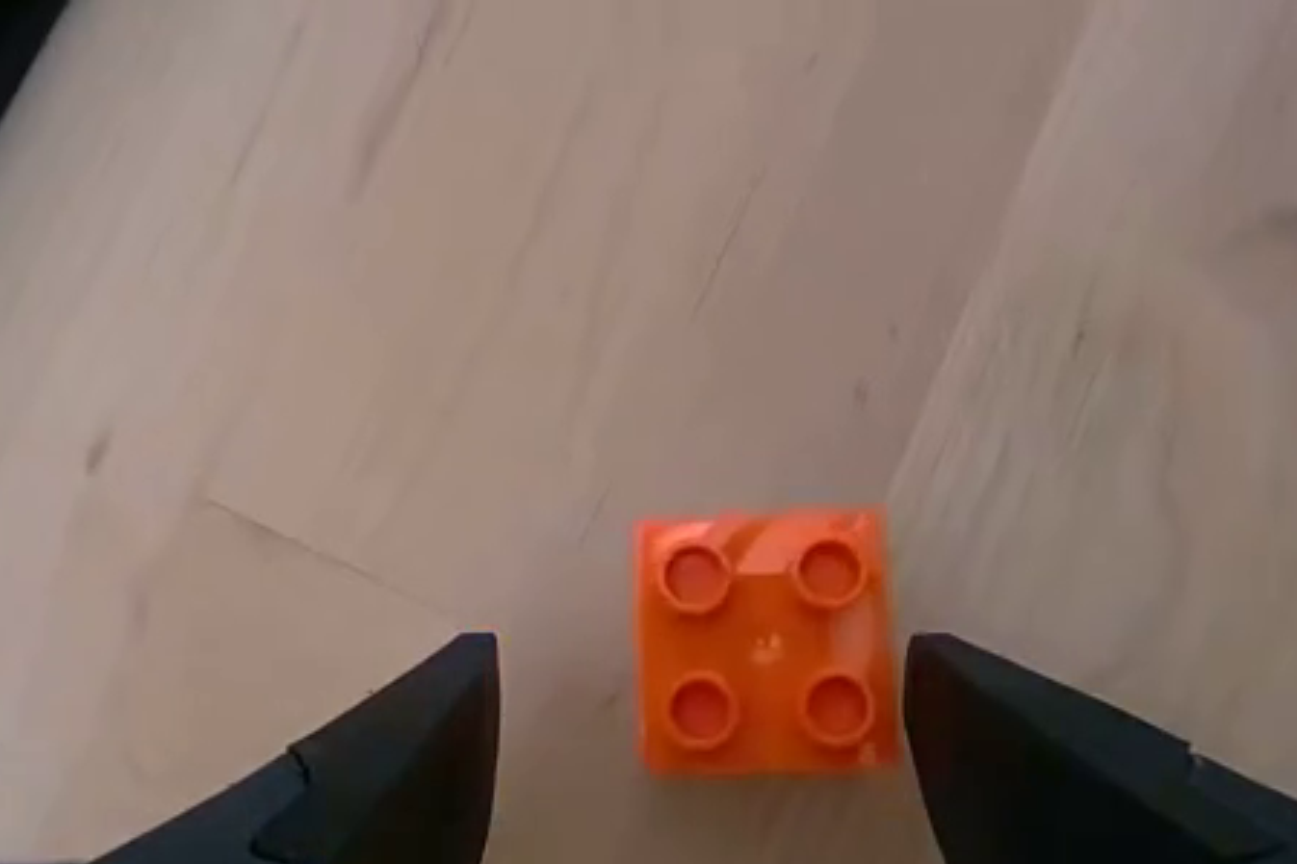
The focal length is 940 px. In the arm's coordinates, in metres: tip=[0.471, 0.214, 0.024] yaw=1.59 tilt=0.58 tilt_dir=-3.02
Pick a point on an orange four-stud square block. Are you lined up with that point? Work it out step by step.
Orange four-stud square block: at (766, 683)
Spot straight below the gripper: (697, 693)
Offset right in the image: about 0.008 m
Offset up in the image: about 0.001 m
Image right, in the arm's axes = (cos(yaw), sin(yaw)) = (cos(1.59), sin(1.59)) = (-0.019, 1.000)
Image up, in the arm's axes = (-sin(yaw), cos(yaw)) = (-1.000, -0.019)
Move = offset right * image right + offset up * image up = 0.008 * (-0.019, 1.000) + 0.001 * (-1.000, -0.019) = (-0.001, 0.008) m
New position = tip + move = (0.471, 0.214) + (-0.001, 0.008) = (0.470, 0.222) m
Length of the move = sqrt((-0.001)^2 + 0.008^2) = 0.008 m
Lined up (within 0.02 m)? 0.008 < 0.02, so yes
